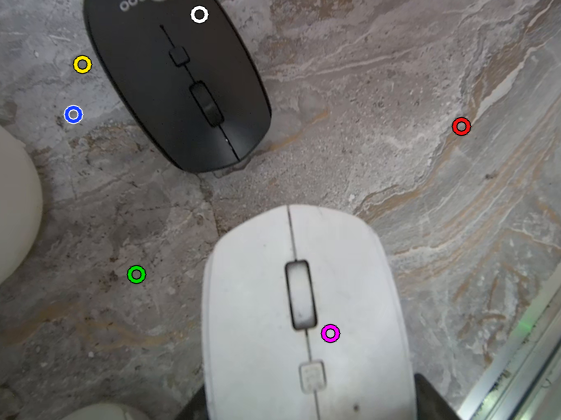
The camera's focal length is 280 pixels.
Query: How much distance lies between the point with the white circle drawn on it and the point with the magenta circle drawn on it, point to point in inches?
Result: 5.0
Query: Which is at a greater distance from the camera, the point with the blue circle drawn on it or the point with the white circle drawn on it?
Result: point with the blue circle drawn on it
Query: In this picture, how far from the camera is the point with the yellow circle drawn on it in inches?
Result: 5.9
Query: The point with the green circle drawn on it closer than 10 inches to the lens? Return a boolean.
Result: true
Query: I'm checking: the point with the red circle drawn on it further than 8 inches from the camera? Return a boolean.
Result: false
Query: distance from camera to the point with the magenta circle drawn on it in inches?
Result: 2.7
